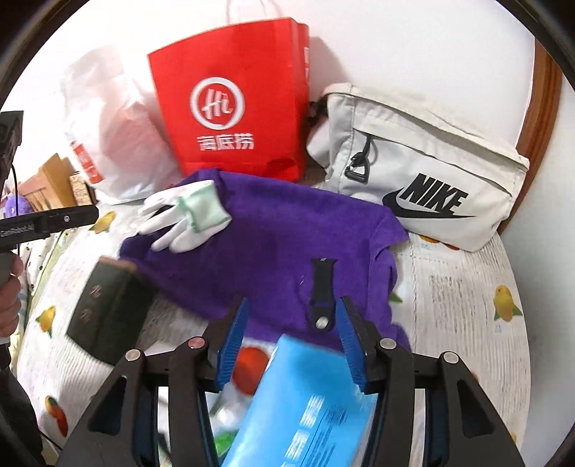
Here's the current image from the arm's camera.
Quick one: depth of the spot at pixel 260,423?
0.117 meters.

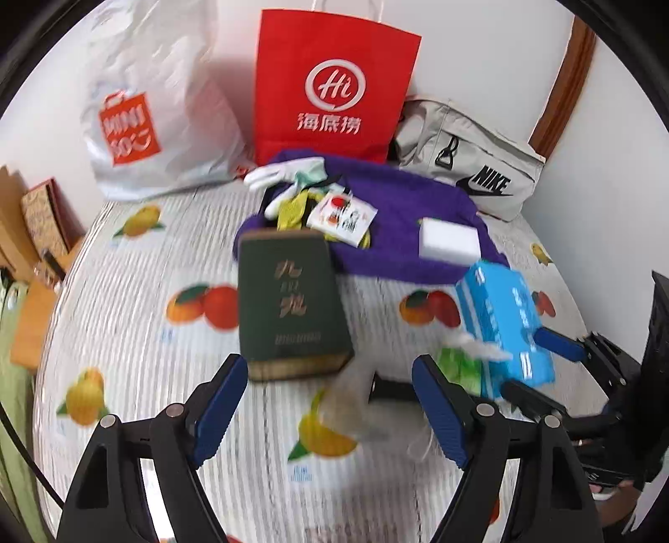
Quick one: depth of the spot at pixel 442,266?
0.276 meters.

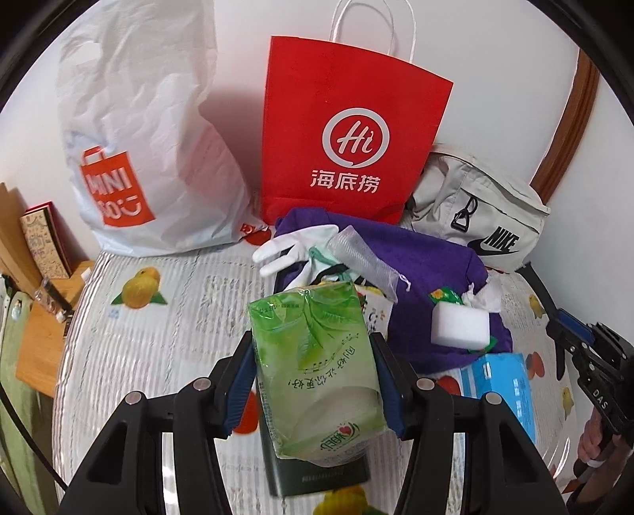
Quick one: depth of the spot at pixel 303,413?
0.086 meters.

